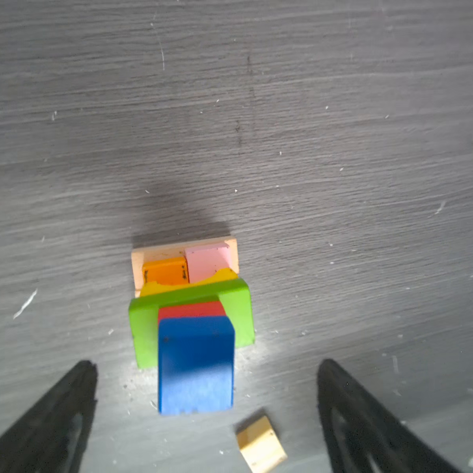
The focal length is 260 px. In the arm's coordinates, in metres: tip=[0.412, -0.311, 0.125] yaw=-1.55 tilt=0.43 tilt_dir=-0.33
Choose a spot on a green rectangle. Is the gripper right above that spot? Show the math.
Green rectangle: pixel (229, 291)
Where the gripper would land: (197, 366)
Error right in the image ≈ 0.021 m
Error up in the image ≈ 0.018 m
Image right, in the arm's axes = (cos(yaw), sin(yaw)) = (cos(-1.55), sin(-1.55)) = (0.021, -1.000)
Image up, in the arm's axes = (-sin(yaw), cos(yaw)) = (1.000, 0.021)
Move = error right * image right + error up * image up = 0.021 * (0.021, -1.000) + 0.018 * (1.000, 0.021) = (0.018, -0.021) m
New position = tip + move = (0.412, -0.311) + (0.018, -0.021) = (0.430, -0.332) m
Distance to move = sqrt(0.018^2 + (-0.021)^2) = 0.028 m
Lined up (within 0.02 m)? 0.028 >= 0.02, so no
